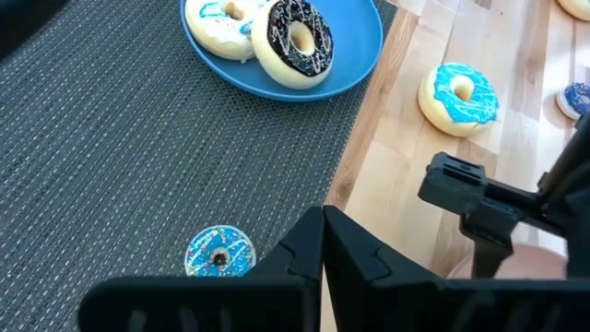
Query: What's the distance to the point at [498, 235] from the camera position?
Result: Around 7.0 inches.
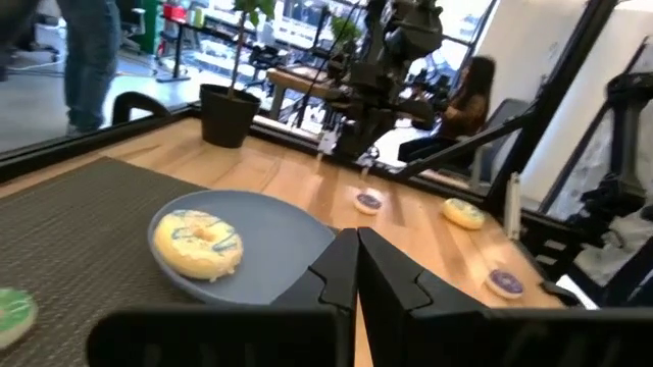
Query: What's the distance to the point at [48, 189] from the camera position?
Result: Around 14.3 inches.
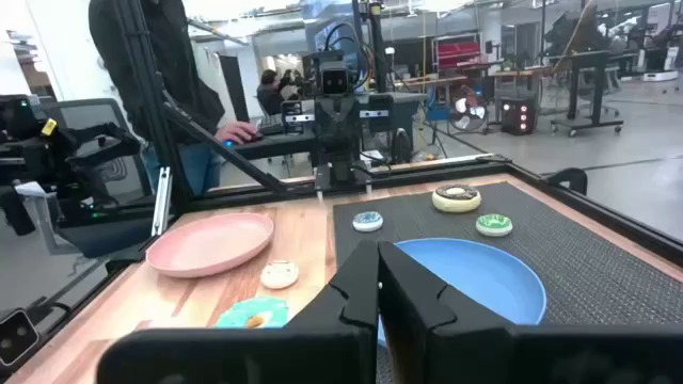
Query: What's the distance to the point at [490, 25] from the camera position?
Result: Around 148.9 inches.
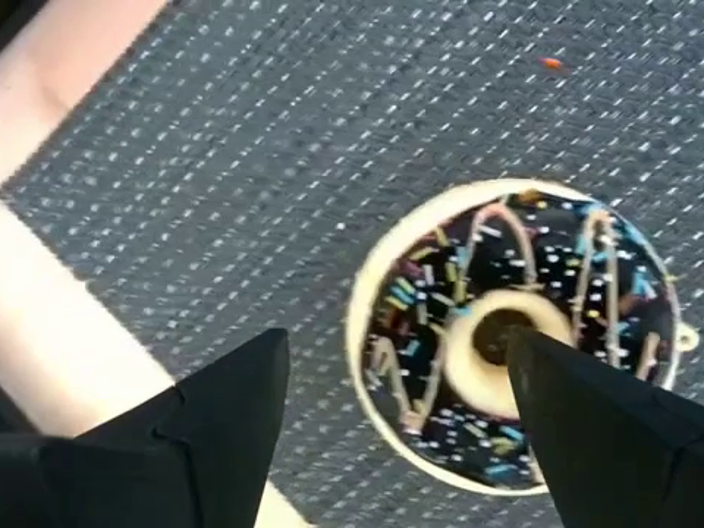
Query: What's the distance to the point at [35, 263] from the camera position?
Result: Around 6.1 inches.
